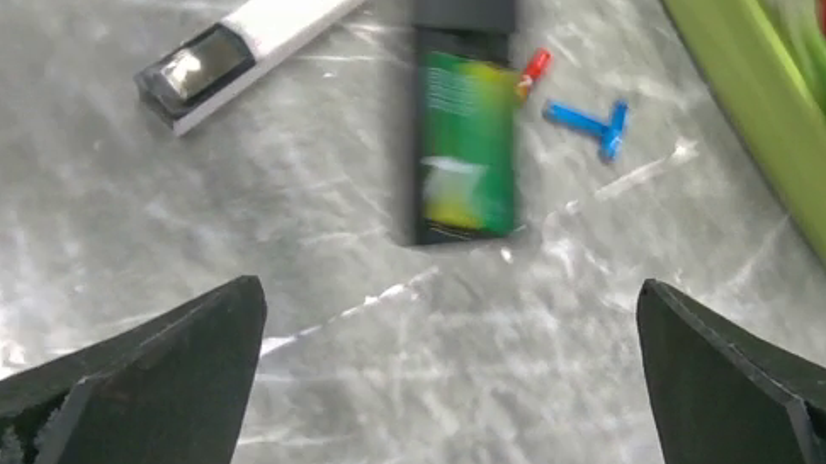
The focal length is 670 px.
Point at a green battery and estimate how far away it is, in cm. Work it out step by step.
Location: (468, 128)
Edge pixels: (467, 237), (469, 60)
Apparent size = sqrt((469 - 467)^2 + (237 - 60)^2) = 177 px
Physical size: about 4.4 cm
Depth = focal length * physical size / apparent size = 670 * 4.4 / 177 = 16.7 cm
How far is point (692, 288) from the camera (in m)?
0.430
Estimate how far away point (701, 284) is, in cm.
43.3
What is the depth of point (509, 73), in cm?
17.3
